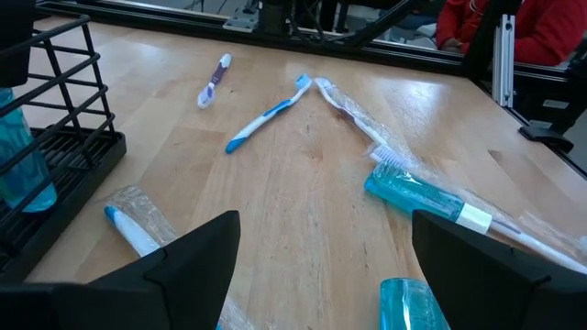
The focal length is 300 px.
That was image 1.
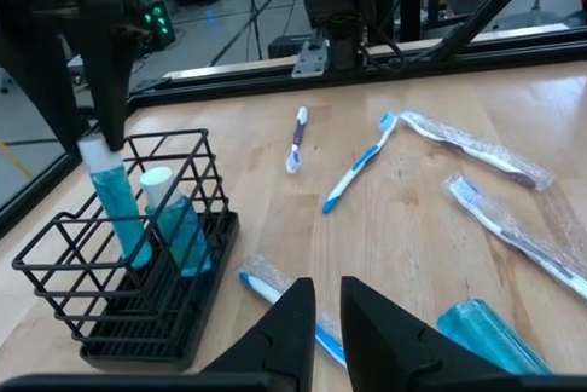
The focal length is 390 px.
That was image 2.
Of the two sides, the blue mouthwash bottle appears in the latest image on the left.
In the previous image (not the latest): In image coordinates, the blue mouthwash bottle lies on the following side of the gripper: right.
